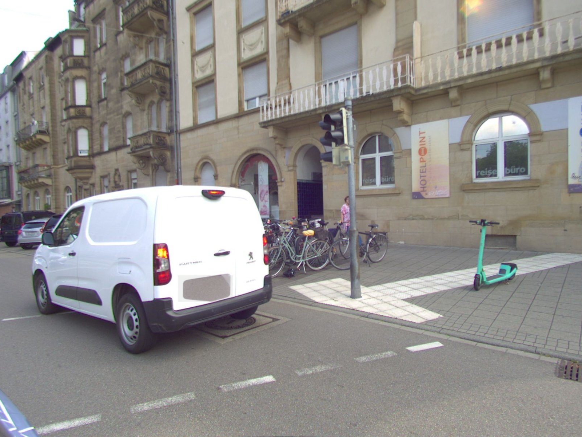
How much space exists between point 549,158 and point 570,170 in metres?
0.53

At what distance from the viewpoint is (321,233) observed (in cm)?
804

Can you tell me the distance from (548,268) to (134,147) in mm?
19908

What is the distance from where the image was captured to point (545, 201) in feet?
30.0

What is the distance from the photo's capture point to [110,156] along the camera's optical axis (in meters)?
24.8

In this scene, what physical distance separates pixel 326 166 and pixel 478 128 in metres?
5.03

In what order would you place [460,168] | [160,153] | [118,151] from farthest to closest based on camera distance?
[118,151] > [160,153] > [460,168]

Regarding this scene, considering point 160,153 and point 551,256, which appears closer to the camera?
point 551,256

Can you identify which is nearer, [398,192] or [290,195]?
[398,192]

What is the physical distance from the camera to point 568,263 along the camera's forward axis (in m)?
7.73

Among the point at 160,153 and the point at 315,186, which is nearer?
the point at 315,186

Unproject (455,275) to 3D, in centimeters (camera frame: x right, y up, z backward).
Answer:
(321, -108, -716)

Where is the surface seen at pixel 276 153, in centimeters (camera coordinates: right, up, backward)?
(-61, 260, -1487)

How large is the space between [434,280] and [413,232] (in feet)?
15.2

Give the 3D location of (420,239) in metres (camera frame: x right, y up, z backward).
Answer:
(3.97, -0.62, -11.22)

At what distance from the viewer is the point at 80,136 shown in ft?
87.8

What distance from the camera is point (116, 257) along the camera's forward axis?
3.89 metres

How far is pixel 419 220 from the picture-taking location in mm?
11199

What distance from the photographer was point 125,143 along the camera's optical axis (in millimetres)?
23690

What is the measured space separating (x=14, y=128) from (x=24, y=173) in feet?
39.0

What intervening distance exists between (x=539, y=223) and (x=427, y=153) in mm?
3432

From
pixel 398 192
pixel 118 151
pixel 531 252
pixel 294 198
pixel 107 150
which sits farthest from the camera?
pixel 107 150

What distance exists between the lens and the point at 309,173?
49.7 ft
